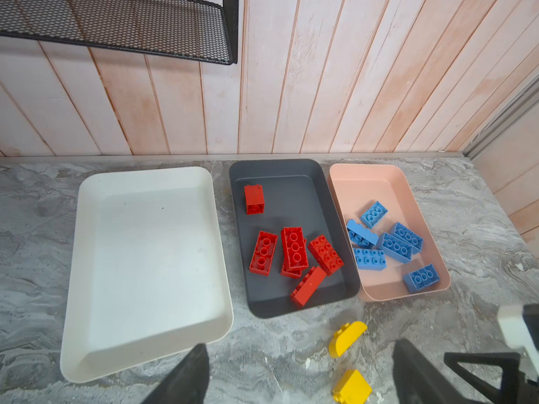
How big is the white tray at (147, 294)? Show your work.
Physical span ≈ 26.8 cm
Edges: (120, 172), (149, 360)
Span in pixels = √((149 − 120)² + (360 − 172)²) = 190 px
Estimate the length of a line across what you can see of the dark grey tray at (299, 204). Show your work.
Physical span ≈ 18.6 cm
Edges: (239, 241), (341, 226)
Span in pixels = √((341 − 239)² + (241 − 226)²) = 103 px
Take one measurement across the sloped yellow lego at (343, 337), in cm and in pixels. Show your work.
Physical span ≈ 6.3 cm
Edges: (329, 352), (360, 321)
Span in pixels = √((360 − 329)² + (352 − 321)²) = 44 px
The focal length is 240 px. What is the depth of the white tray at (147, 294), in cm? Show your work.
Distance from the camera = focal length × physical span / span in pixels = 240 × 26.8 / 190 = 33.9 cm
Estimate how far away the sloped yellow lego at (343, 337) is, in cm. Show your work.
Distance from the camera = focal length × physical span / span in pixels = 240 × 6.3 / 44 = 34.4 cm
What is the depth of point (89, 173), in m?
0.417
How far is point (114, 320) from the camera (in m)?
0.327
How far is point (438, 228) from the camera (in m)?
0.560
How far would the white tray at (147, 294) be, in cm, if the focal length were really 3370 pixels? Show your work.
Distance from the camera = focal length × physical span / span in pixels = 3370 × 26.8 / 190 = 475.3 cm
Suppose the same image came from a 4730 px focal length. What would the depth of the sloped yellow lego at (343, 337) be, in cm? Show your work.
Distance from the camera = focal length × physical span / span in pixels = 4730 × 6.3 / 44 = 677.2 cm
